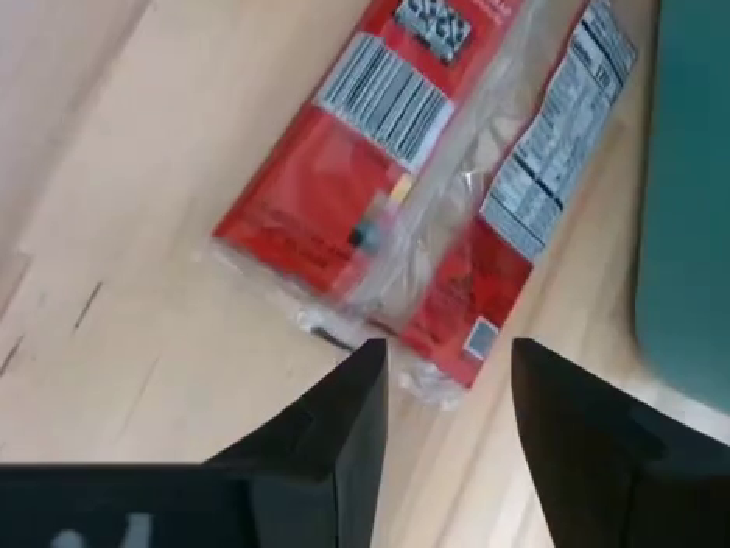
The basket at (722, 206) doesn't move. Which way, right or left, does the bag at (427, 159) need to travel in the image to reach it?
right
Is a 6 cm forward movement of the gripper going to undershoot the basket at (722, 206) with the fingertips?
Yes
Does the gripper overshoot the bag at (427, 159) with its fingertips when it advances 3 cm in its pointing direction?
No
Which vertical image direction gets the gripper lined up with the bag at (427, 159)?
up
